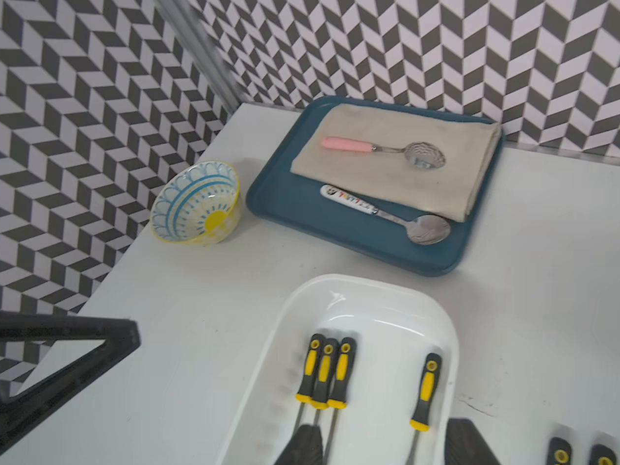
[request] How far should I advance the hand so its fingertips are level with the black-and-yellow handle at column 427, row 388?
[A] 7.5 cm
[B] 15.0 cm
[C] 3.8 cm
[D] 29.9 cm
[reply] [B]
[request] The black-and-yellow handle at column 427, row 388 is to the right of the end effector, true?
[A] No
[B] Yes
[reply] [B]
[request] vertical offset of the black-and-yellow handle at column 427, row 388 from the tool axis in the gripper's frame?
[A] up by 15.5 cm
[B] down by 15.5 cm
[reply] [B]
